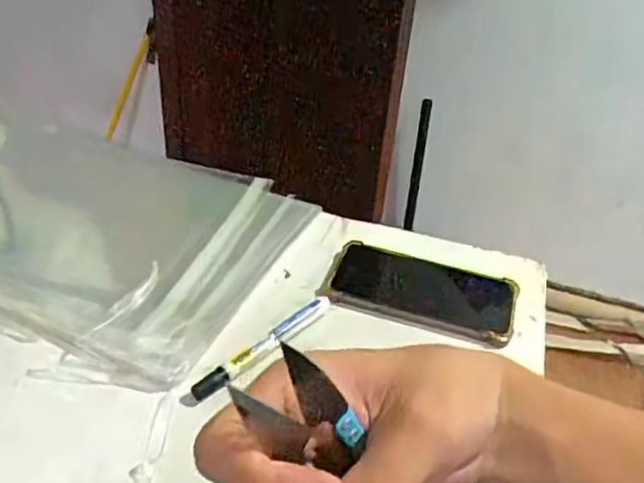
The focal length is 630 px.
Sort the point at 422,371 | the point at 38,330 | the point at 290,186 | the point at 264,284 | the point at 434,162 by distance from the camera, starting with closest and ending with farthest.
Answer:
1. the point at 422,371
2. the point at 38,330
3. the point at 264,284
4. the point at 290,186
5. the point at 434,162

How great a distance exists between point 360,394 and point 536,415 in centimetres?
9.1

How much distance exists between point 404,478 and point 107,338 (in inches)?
14.84

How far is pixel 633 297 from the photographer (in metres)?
1.778

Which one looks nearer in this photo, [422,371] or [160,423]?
[422,371]

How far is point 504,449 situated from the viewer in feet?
0.838

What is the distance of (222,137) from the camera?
805mm

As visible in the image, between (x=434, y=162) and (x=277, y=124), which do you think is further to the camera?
(x=434, y=162)

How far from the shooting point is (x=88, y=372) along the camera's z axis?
0.486 metres

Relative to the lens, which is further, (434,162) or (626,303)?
(626,303)

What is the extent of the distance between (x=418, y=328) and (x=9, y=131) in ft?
1.952

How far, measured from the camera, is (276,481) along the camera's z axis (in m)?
0.169

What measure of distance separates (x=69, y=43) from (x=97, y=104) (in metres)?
0.085

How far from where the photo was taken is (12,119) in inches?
31.20

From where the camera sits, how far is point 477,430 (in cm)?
20.8

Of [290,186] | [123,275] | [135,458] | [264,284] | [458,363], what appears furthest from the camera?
[123,275]

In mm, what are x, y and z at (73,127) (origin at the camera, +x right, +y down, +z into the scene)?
(-303, -139, 773)

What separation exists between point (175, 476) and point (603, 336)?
5.357 feet

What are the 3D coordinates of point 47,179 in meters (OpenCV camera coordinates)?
(-0.380, -0.086, 0.878)

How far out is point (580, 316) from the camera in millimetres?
1820

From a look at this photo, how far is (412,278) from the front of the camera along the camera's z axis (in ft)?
1.967

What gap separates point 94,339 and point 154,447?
109mm

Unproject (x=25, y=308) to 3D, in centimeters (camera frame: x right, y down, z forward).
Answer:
(-24.6, 5.5, 52.6)
